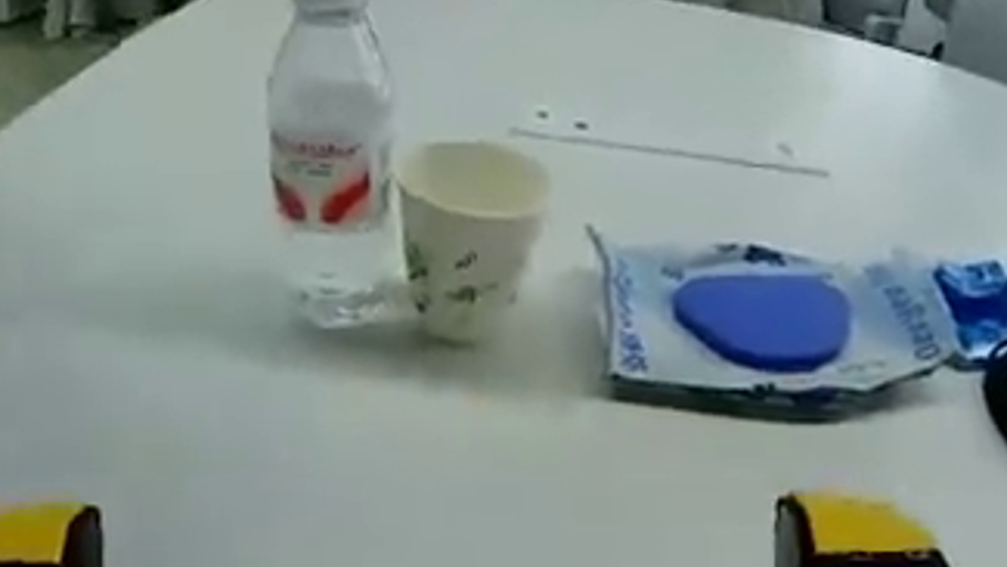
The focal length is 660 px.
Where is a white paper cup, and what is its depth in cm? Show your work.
Pixel: (497, 181)
Edge pixels: (472, 144), (472, 342)
Span in pixels = 342 - 144 = 198 px
Physical span ≈ 9.7 cm
Distance from the camera = focal length · physical span / span in pixels = 660 · 9.7 / 198 = 32.3 cm
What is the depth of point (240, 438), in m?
0.264
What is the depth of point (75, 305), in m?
0.324
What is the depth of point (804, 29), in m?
0.982
